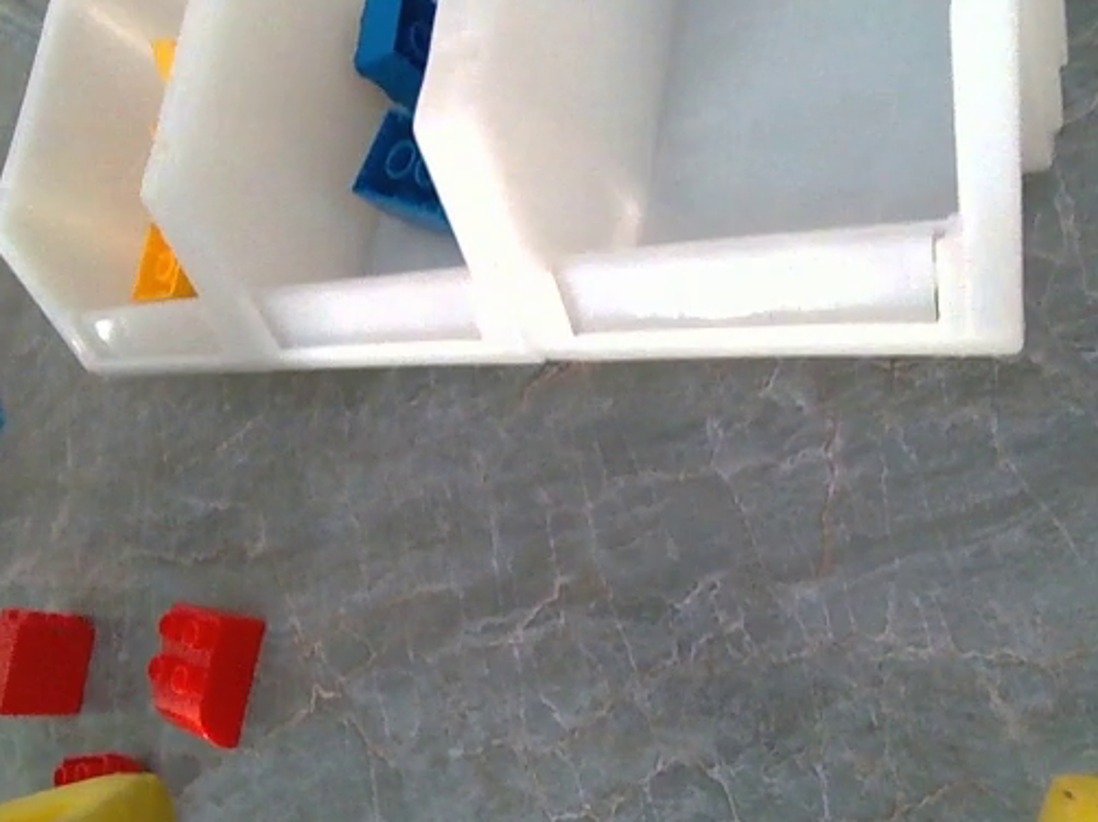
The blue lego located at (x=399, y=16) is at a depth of 11.5 in.
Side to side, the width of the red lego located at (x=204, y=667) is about 1.4 in.
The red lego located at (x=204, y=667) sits 11.8 in from the camera.
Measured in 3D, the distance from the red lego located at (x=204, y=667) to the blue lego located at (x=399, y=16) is 9.3 in.
